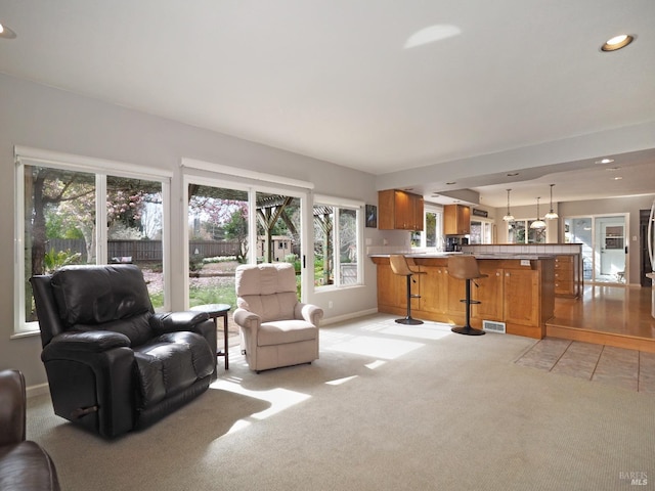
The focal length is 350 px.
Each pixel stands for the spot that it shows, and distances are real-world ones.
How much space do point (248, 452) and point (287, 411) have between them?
0.53 meters

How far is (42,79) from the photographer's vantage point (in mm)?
2824

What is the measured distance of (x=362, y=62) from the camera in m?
2.59

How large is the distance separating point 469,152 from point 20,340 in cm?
539

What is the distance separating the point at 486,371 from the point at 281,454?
7.17 ft

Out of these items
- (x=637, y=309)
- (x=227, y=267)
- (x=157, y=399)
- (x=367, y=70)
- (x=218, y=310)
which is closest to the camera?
(x=157, y=399)

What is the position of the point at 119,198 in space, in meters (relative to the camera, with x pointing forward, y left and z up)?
(3.41, 2.01, 0.45)

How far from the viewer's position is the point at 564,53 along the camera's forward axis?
2449mm

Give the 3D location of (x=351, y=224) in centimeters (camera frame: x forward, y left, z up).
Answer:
(611, -42, 36)

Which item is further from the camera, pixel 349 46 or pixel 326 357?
pixel 326 357

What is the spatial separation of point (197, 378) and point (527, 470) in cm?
221

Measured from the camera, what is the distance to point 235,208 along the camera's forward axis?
4.38 m

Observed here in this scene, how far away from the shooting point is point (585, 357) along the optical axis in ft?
12.2

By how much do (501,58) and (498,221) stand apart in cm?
1013

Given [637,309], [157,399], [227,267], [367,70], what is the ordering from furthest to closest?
[637,309]
[227,267]
[367,70]
[157,399]

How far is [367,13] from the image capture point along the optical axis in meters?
2.04

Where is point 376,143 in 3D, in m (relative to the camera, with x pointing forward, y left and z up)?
(4.59, -0.63, 1.33)

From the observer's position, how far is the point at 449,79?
283cm

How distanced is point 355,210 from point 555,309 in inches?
145

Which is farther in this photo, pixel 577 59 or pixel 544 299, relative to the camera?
pixel 544 299

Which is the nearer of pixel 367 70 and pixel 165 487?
pixel 165 487

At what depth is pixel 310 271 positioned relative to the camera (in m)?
5.22

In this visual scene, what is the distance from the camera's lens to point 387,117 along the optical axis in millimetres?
3658
